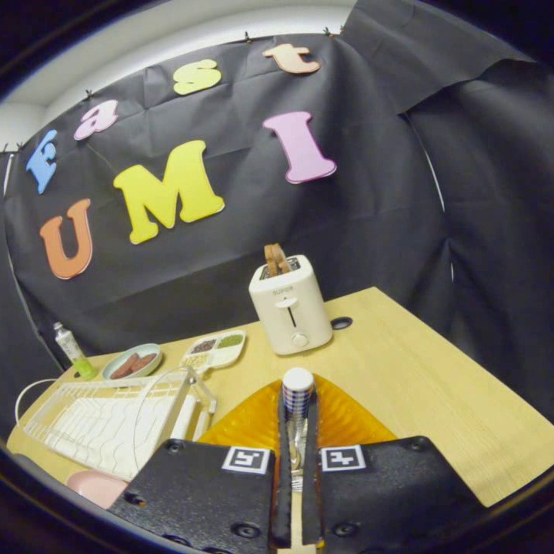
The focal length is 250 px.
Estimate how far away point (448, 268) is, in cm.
81.4
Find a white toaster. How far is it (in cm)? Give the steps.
Position in the image: (285, 295)
Opposite edges: (258, 316), (321, 295)
Span in pixels = sqrt((321 - 258)^2 + (316 - 295)^2) = 66 px
Real span: about 11.9 cm
Distance from the camera = focal length * real span / span in pixels = 250 * 11.9 / 66 = 45.1 cm
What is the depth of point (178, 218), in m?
0.696
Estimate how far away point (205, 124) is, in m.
0.626
